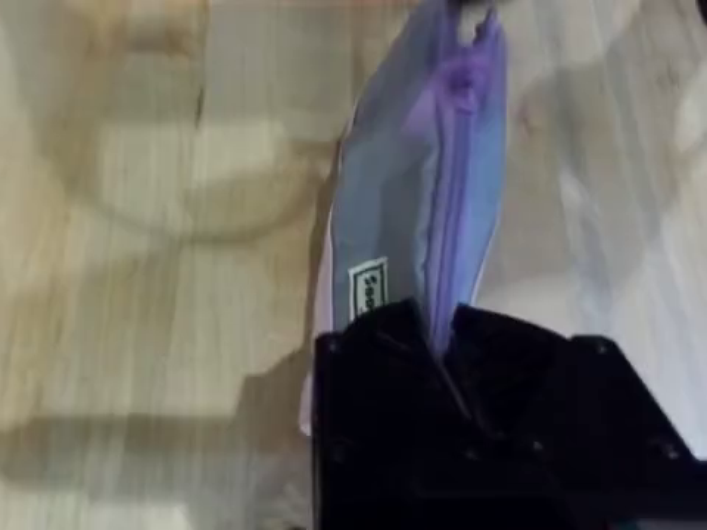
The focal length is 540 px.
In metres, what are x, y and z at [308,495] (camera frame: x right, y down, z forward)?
(-0.021, 0.107, 0.247)

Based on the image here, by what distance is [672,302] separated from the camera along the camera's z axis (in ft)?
1.137

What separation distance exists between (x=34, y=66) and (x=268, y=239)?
6.37 inches

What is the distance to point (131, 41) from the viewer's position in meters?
0.305

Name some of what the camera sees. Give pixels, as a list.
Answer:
- fabric (416, 221)

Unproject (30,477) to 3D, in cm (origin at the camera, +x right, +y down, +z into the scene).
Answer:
(-13.8, 9.1, 21.6)

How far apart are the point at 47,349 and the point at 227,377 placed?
0.084 meters

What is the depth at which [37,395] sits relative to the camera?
228 millimetres

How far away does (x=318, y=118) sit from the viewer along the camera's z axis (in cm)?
32.2

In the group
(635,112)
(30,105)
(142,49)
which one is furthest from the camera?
(635,112)

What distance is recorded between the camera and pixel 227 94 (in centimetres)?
31.0

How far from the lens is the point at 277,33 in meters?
0.336

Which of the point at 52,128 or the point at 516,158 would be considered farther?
the point at 516,158

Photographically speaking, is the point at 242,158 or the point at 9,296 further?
the point at 242,158

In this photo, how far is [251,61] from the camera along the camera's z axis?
0.323 m

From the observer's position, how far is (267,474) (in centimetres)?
24.5

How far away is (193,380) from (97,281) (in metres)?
0.068

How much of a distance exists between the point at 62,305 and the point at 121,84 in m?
0.131
